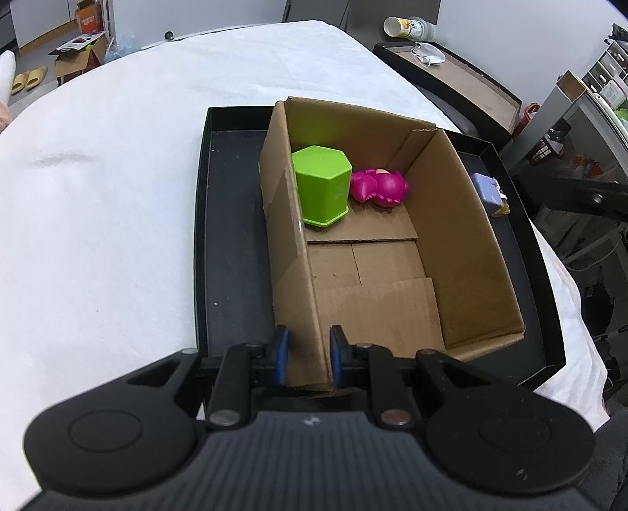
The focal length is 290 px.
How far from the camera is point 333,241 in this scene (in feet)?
0.865

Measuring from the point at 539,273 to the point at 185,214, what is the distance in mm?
452

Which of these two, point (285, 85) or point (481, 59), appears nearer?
point (285, 85)

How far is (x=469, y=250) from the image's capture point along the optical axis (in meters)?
0.223

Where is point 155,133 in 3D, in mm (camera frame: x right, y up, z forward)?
(-191, 157, 292)

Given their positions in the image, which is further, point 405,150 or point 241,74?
point 241,74

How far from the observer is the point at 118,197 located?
251mm

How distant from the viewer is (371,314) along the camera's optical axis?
0.805ft

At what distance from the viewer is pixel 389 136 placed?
0.244 meters

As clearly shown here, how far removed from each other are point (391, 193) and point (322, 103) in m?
0.111

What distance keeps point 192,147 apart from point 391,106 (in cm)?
31.1

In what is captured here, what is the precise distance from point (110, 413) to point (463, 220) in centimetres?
26.2

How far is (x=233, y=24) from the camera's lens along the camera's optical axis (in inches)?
44.27

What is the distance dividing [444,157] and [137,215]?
0.299 meters

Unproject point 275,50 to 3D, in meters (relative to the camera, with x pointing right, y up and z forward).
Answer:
(-0.066, 0.379, 0.416)

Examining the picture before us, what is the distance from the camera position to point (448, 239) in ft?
0.809

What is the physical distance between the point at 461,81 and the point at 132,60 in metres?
0.809

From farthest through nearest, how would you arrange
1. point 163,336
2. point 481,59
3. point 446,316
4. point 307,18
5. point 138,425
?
point 307,18
point 481,59
point 446,316
point 163,336
point 138,425

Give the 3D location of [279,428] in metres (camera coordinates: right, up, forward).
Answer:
(-0.007, -0.035, 0.055)

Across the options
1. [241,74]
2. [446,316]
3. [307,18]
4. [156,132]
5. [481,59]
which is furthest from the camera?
[307,18]

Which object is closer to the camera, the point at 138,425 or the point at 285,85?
the point at 138,425

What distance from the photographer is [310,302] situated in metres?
0.141

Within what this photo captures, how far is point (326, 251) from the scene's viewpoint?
26.2 centimetres
